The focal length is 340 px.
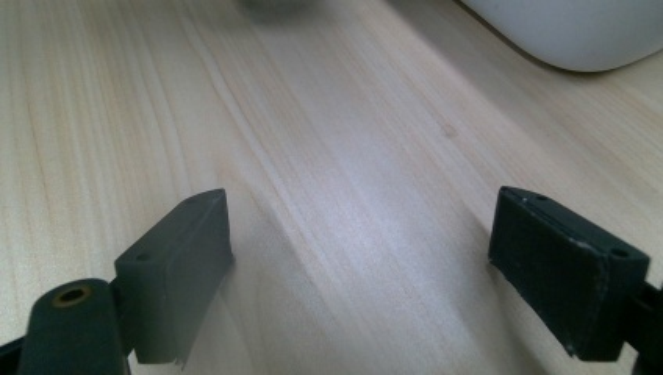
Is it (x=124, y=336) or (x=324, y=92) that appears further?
(x=324, y=92)

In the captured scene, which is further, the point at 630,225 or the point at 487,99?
the point at 487,99

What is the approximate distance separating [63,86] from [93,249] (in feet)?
0.263

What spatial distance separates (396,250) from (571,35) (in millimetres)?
99

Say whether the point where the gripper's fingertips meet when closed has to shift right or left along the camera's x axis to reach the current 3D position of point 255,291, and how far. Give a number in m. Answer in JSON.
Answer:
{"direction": "left", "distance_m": 0.030}

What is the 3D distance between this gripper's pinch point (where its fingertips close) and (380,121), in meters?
0.035

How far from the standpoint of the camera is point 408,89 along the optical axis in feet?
0.436

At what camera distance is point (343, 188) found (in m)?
0.112

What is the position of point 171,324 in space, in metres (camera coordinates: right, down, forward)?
(-0.029, 0.025, 0.060)

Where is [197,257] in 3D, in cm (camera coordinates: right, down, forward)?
(-2.8, 1.5, 7.1)

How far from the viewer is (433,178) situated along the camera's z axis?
11.3cm

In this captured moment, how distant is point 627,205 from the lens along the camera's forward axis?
106 millimetres

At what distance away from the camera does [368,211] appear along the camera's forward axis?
108mm

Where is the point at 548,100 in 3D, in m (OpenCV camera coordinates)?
(0.083, -0.033, 0.129)

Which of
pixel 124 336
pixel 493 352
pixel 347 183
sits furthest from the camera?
pixel 347 183

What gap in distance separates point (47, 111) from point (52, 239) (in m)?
0.059

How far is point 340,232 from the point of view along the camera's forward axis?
105mm

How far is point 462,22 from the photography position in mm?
152

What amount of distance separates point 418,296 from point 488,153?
56 mm

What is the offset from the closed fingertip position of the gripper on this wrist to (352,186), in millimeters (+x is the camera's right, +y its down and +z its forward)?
(-2, -7, 0)

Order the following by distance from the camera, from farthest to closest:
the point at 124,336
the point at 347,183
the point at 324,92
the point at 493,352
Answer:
the point at 324,92 → the point at 347,183 → the point at 493,352 → the point at 124,336

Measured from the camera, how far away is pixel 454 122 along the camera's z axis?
12.4 centimetres

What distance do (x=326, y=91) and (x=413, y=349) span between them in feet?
0.311

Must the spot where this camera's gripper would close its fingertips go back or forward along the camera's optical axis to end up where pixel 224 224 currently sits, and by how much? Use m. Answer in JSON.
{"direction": "back", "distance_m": 0.025}

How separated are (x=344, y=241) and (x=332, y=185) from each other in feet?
0.066

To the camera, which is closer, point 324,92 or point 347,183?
point 347,183

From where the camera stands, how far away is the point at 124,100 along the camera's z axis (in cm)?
13.5
